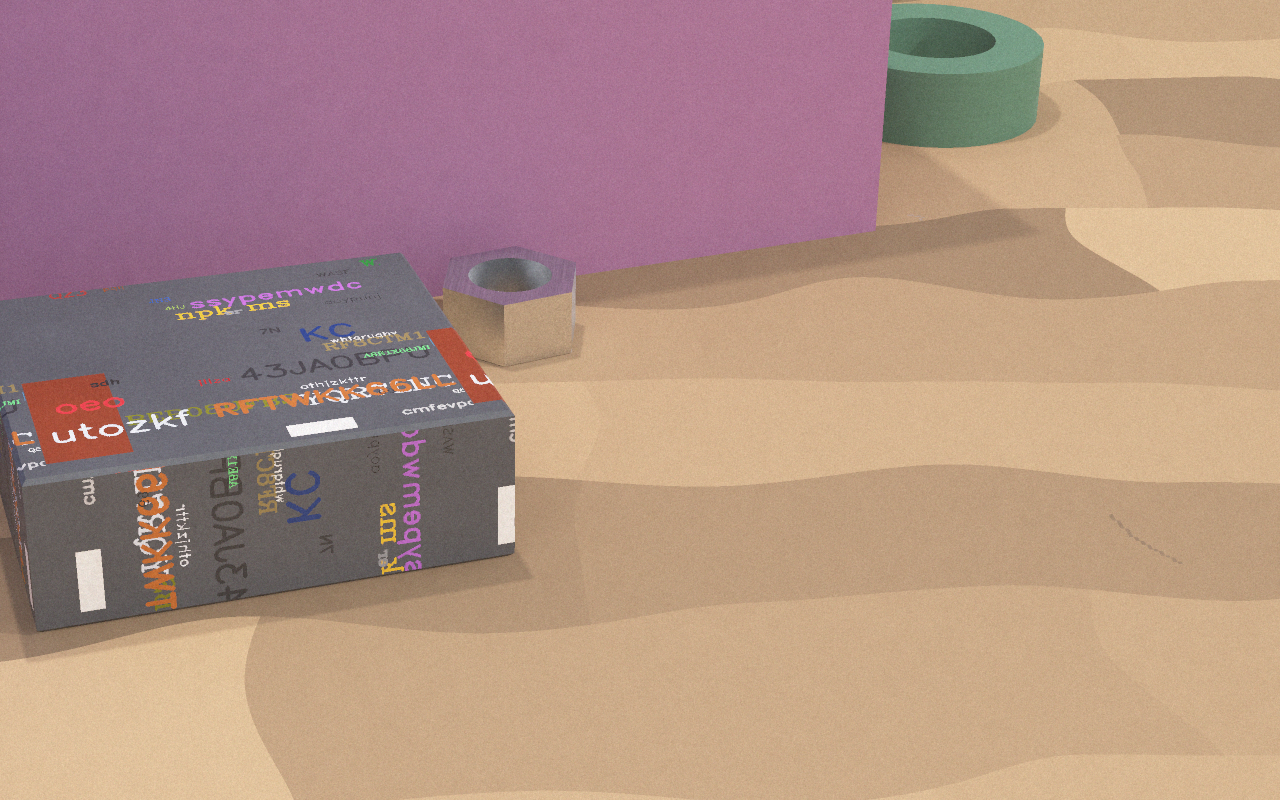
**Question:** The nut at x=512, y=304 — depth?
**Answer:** around 47 centimeters

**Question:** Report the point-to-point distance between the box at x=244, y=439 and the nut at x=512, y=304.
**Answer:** around 10 centimeters

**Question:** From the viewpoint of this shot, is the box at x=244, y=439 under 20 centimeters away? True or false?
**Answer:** false

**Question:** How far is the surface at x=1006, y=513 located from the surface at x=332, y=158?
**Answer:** around 15 centimeters

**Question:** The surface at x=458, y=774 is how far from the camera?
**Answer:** around 36 centimeters

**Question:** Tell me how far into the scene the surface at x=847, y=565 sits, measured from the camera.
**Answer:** around 41 centimeters

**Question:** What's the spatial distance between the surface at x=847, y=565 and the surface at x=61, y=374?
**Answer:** around 14 centimeters

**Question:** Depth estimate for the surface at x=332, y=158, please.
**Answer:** around 48 centimeters

